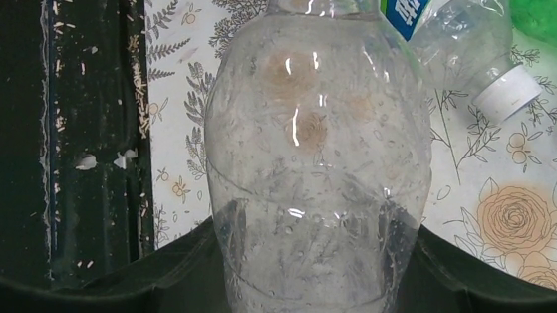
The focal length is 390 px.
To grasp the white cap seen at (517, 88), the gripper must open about 1.8 cm.
